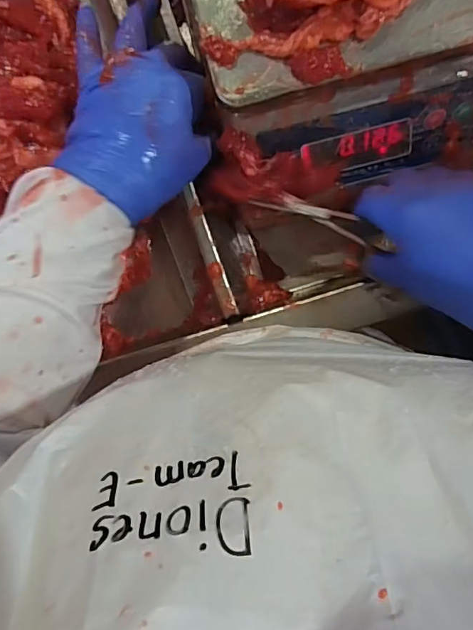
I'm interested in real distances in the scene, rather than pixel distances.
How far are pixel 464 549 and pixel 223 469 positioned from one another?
0.083 meters

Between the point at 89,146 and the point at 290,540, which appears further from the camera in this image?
the point at 89,146

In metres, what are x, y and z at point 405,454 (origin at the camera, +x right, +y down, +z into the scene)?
(0.064, 0.053, 0.187)

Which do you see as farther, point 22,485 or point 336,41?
point 336,41

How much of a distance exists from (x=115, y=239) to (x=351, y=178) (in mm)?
198

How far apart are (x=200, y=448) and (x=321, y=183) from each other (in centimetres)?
27.4

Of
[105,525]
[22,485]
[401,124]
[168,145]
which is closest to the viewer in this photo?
[105,525]

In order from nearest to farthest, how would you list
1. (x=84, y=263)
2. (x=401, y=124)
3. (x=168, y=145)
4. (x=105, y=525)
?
(x=105, y=525) → (x=84, y=263) → (x=168, y=145) → (x=401, y=124)

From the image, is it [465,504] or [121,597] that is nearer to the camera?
[121,597]

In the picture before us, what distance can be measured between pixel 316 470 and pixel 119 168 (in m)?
0.241

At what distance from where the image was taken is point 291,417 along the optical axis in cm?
19.8

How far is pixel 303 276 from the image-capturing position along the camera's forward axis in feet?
1.526

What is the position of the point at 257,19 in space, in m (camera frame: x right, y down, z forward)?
(0.014, -0.191, 0.322)

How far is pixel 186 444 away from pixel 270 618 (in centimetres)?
6.9

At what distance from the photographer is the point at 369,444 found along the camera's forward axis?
19.0 cm

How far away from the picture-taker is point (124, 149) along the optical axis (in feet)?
1.103

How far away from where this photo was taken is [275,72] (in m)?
0.326

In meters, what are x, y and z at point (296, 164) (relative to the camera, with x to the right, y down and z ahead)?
(0.047, -0.117, 0.385)

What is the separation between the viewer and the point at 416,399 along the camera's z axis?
21.0 cm

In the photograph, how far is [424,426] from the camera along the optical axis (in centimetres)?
19.7

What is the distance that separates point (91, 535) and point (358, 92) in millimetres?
330

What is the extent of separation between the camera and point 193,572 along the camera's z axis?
142 mm

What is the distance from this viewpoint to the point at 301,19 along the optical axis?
1.026ft
